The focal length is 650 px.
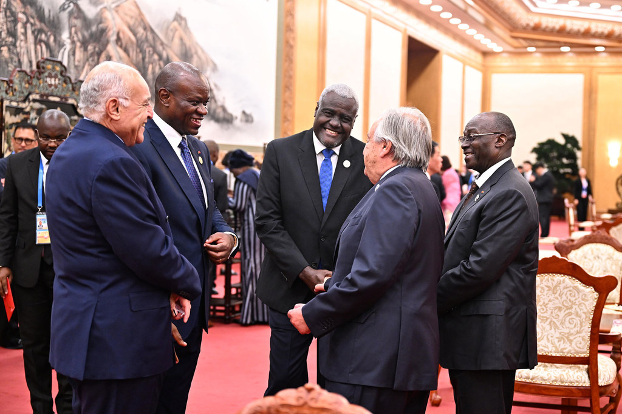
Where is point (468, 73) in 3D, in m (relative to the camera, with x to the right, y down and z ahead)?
(5.08, -4.31, 21.09)

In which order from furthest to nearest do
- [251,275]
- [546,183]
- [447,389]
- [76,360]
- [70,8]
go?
[546,183] → [70,8] → [251,275] → [447,389] → [76,360]

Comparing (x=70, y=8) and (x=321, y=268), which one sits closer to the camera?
(x=321, y=268)

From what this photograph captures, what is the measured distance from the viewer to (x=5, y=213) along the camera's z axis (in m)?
3.70

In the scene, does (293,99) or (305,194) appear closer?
(305,194)

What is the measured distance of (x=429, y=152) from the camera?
7.84ft

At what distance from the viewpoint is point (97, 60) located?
8469 millimetres

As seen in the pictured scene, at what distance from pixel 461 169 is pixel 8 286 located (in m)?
15.7

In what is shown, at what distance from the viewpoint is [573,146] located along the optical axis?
2141 cm

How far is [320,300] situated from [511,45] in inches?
805

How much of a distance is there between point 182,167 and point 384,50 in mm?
13603

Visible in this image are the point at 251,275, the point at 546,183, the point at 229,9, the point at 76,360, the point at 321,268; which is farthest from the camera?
the point at 546,183

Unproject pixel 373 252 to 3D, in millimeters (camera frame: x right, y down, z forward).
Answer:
(206, 150, 2162)

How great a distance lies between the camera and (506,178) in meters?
2.79

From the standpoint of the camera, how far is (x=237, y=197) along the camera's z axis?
6582 mm

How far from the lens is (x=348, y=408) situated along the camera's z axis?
1.32 m

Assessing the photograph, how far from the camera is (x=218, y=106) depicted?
10719 mm

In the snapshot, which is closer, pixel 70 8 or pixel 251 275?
pixel 251 275

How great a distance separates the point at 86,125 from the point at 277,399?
124 cm

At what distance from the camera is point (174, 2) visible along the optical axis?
9719 millimetres

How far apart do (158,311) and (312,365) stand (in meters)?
3.39

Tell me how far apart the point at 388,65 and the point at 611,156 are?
10479mm

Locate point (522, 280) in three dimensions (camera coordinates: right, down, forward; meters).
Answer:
(0.89, 0.31, 2.76)
